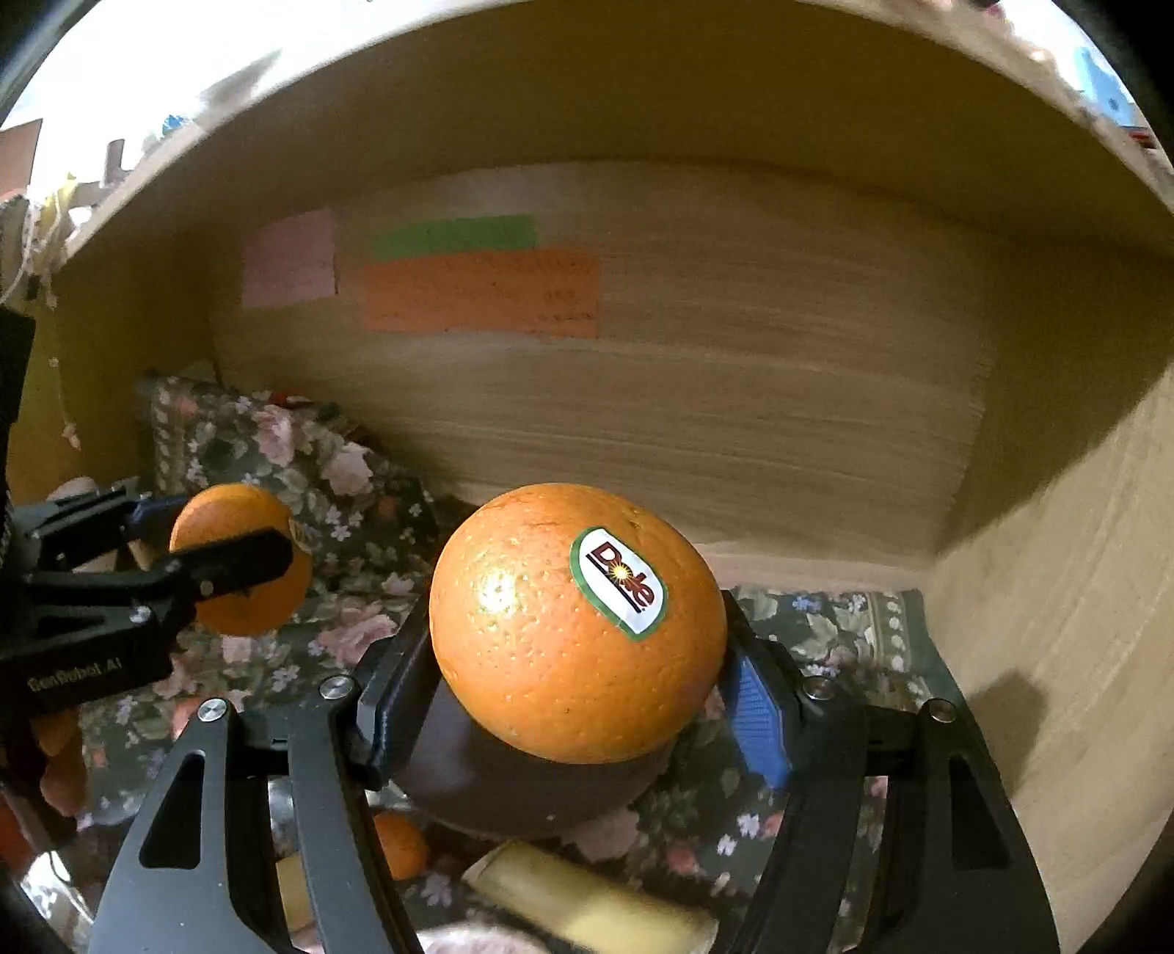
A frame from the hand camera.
Compare the true physical dimensions of the larger orange at pixel (580, 621) and the white Dole sticker at pixel (609, 571). Which is smaller?

The white Dole sticker

To be at the floral cloth at pixel (695, 839), must the white Dole sticker at pixel (609, 571) go farther from the camera or closer to it?

Farther

To get the larger orange at pixel (580, 621) over to the floral cloth at pixel (695, 839), would it have to move closer to the camera or farther from the camera?

Farther

Which way does the floral cloth at pixel (695, 839) have to go in the picture to reach the larger orange at pixel (580, 621)? Up or down?

Up

Moving the floral cloth at pixel (695, 839) toward the white Dole sticker at pixel (609, 571): up or down, as seen in the picture?

Up

